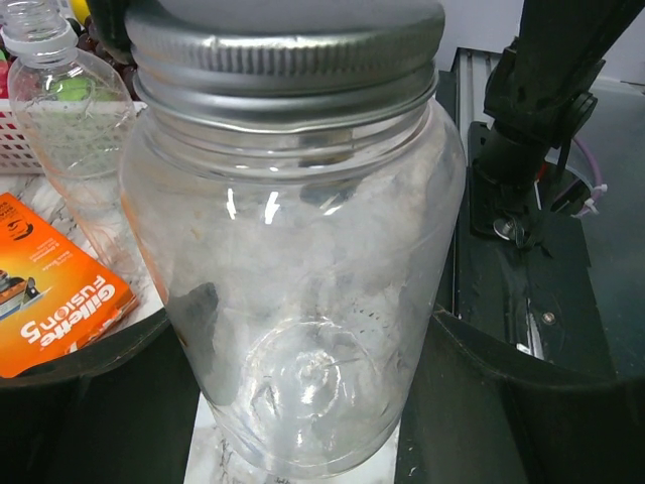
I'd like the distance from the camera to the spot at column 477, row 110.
Depth: 0.55 m.

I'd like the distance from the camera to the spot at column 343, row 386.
Depth: 0.09 m.

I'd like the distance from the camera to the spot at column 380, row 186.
Depth: 0.06 m.

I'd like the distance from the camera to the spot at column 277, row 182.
Depth: 0.06 m.

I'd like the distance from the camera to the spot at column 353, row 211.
Depth: 0.06 m.

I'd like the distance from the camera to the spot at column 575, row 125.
Depth: 0.34 m.

